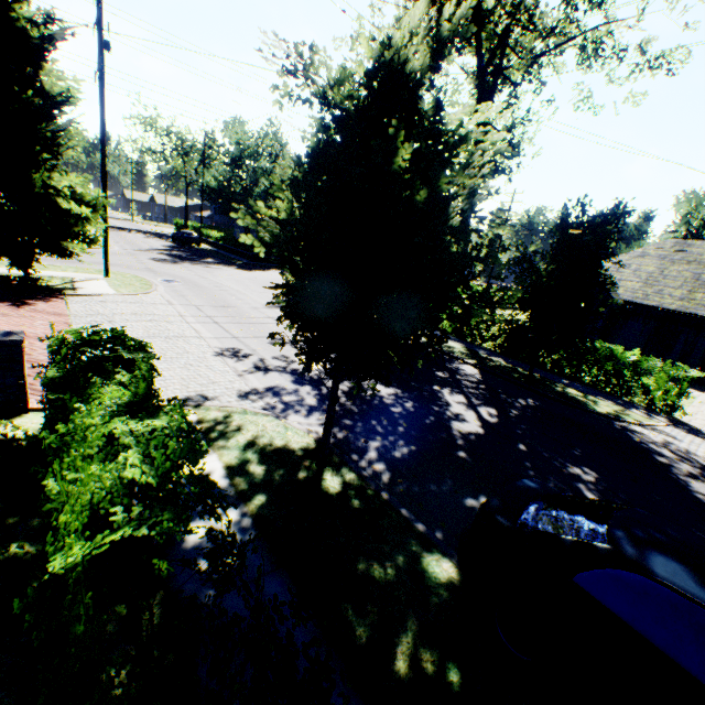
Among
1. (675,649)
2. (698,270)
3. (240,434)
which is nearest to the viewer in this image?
(675,649)

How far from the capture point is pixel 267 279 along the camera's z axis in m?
27.1

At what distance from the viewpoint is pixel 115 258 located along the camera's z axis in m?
23.6

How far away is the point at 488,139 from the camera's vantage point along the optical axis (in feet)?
15.6

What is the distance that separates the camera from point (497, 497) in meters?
4.29

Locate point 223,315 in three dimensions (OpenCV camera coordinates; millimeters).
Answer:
(-5370, -1531, 14625)

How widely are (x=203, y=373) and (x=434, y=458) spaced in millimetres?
5915

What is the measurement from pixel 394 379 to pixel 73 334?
8.06m

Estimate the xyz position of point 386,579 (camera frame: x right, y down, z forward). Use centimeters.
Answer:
(40, 271, 421)

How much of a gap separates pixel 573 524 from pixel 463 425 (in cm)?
522

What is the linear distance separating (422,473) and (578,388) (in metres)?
10.2

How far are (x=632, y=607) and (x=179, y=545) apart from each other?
180 inches

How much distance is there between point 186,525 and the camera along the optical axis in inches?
143

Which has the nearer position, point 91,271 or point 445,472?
point 445,472

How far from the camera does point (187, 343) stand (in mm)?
10734

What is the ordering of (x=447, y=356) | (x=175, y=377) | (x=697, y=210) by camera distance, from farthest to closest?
(x=697, y=210), (x=447, y=356), (x=175, y=377)

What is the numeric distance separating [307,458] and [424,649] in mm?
3258

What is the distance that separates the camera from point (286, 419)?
291 inches

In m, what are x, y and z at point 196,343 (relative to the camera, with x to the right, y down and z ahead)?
(-4.82, -0.29, 10.90)

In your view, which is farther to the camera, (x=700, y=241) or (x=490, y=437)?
(x=700, y=241)

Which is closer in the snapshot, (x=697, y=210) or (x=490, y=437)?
(x=490, y=437)

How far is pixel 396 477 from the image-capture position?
6.34 meters

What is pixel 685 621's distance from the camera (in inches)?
109
